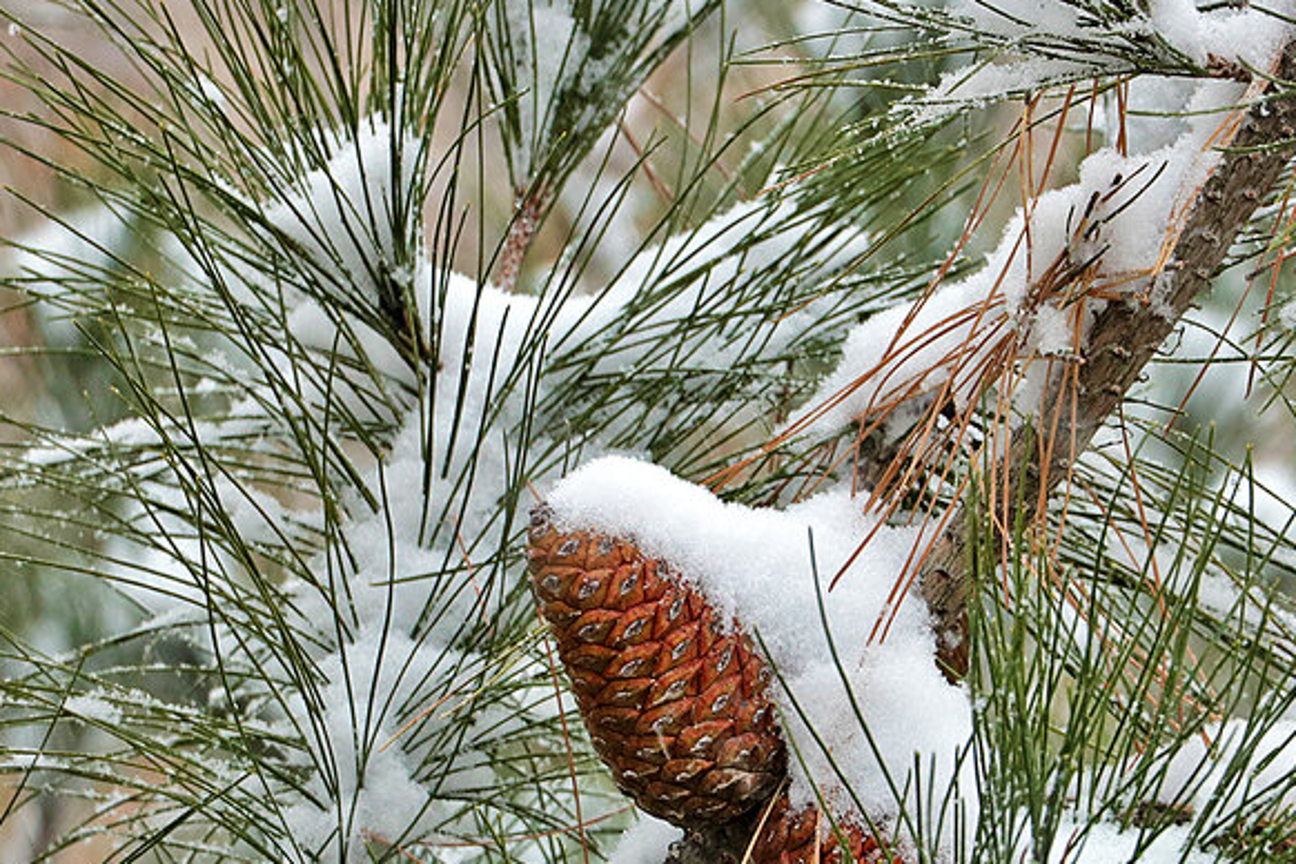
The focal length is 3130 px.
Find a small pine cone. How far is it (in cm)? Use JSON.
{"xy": [658, 680], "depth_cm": 59.6}
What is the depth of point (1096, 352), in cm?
63.0
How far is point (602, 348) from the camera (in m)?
0.717
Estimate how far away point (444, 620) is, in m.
0.701
